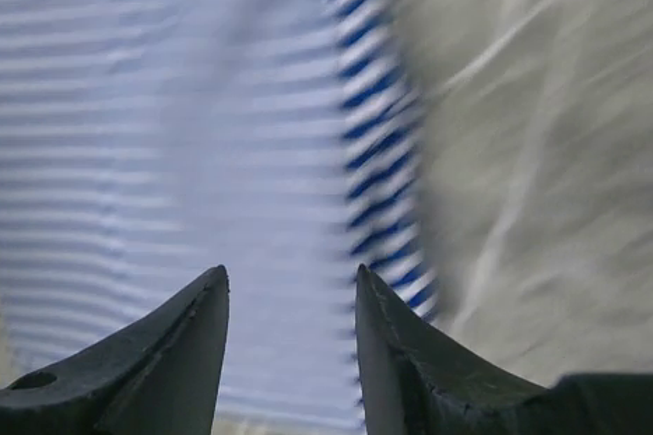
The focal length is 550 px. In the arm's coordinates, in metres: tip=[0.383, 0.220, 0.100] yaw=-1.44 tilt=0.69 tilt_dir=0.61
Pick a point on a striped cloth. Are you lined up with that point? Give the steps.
Striped cloth: pixel (183, 94)
Spot straight below the gripper: (371, 207)
Gap right in the image ≈ -0.084 m
Gap up in the image ≈ 0.043 m
Image right, in the arm's axes = (cos(yaw), sin(yaw)) = (cos(-1.44), sin(-1.44)) = (0.130, -0.991)
Image up, in the arm's axes = (-sin(yaw), cos(yaw)) = (0.991, 0.130)
Move = gap right × image right + gap up × image up = -0.084 × (0.130, -0.991) + 0.043 × (0.991, 0.130) = (0.032, 0.089) m
New position = tip + move = (0.383, 0.220) + (0.032, 0.089) = (0.415, 0.309) m
Distance to move = √(0.032² + 0.089²) = 0.095 m
Lined up (within 0.02 m)? 0.095 ≥ 0.02, so no
